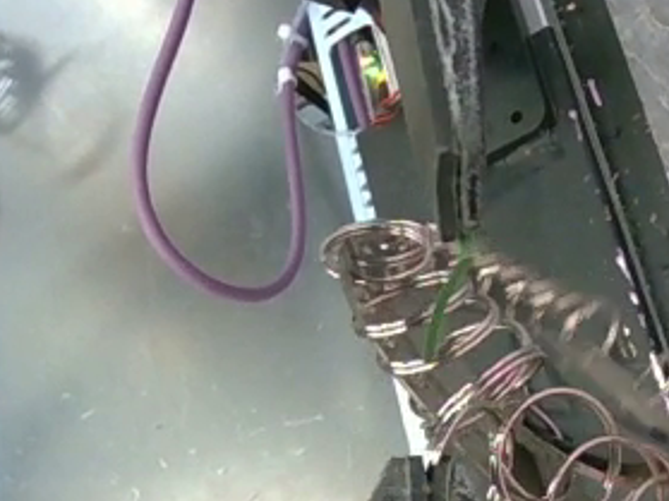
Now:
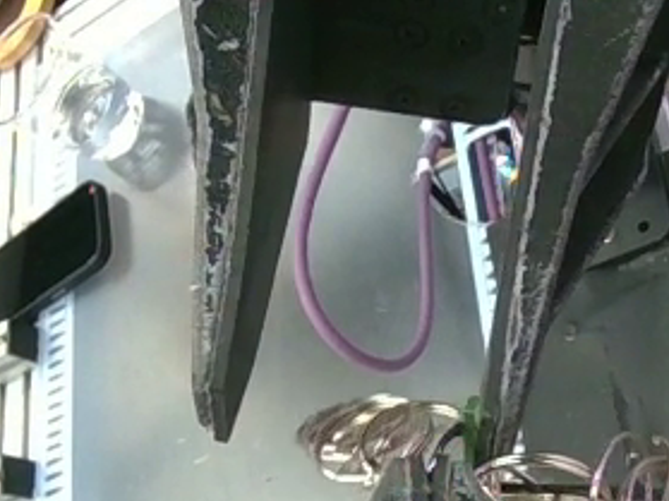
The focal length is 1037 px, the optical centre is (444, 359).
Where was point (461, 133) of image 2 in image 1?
[321, 35]
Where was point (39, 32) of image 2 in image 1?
out of view
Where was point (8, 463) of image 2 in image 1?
out of view
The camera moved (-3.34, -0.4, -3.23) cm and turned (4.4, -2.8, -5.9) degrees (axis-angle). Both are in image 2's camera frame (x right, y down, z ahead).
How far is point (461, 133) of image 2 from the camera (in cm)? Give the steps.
In image 1: (321, 35)
Lens distortion: small
Corrected for the turn = (321, 35) rotated by (-4.4, 2.8, 5.9) degrees = (403, 113)
Parallax in x = 403 - 461 = -58 px
Pixels from centre = 403 - 444 = -41 px
Depth = (focal length · move right - pixels from centre · move ahead) / parallax = (1037 · (-3.34) - (-41) · (-3.23)) / (-58) = (-3463.58 - 132.43) / (-58) = -3596.01 / (-58) = 62.0 cm
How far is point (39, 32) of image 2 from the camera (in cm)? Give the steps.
In image 1: out of view, so can't triangulate
Estimated depth ≈ 90.6 cm
